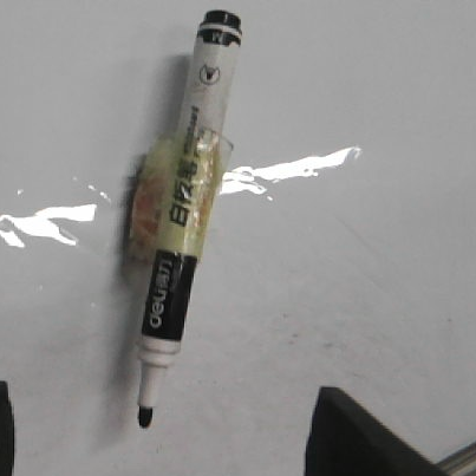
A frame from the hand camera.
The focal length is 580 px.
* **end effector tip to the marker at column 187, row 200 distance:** 0.09 metres.
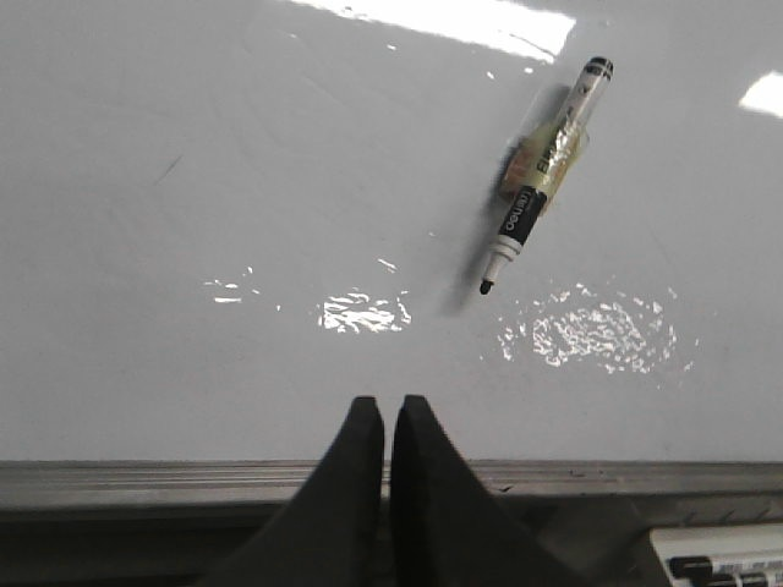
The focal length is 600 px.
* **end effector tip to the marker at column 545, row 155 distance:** 0.21 metres.
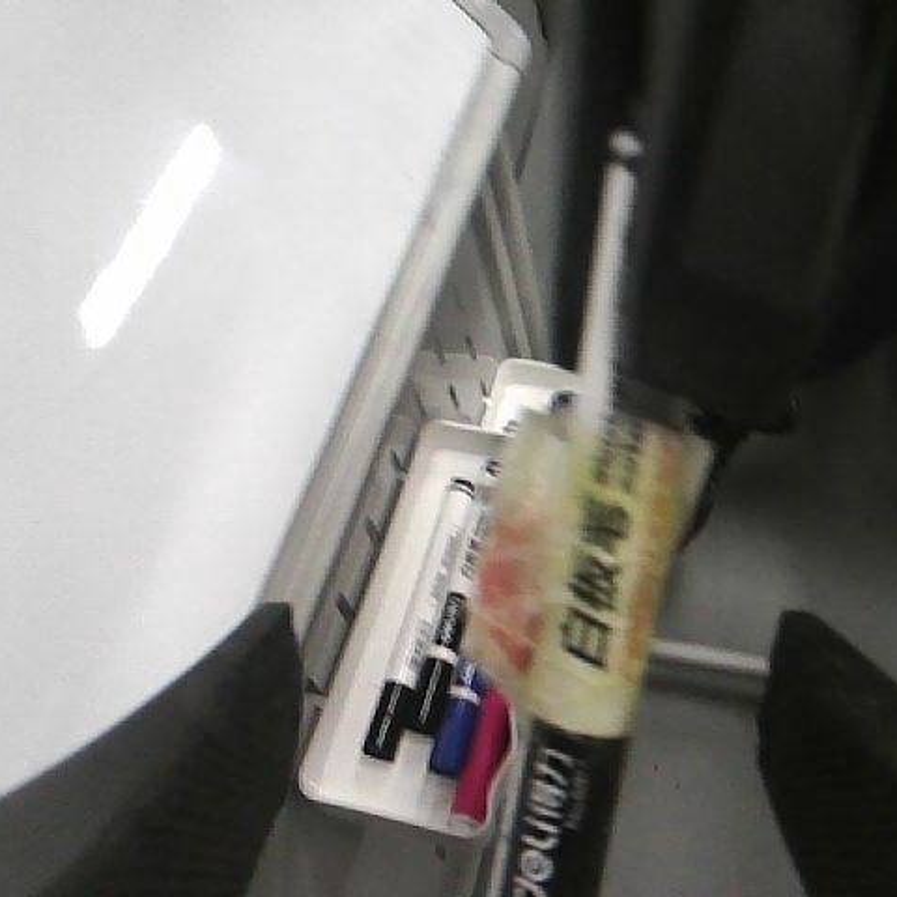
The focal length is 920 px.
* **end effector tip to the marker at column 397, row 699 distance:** 0.34 metres.
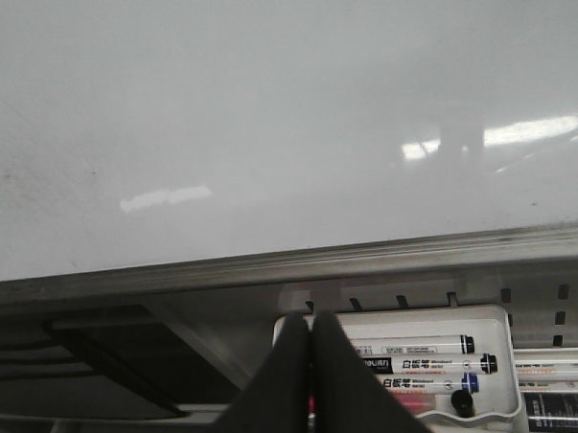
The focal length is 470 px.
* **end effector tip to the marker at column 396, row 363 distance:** 0.29 metres.
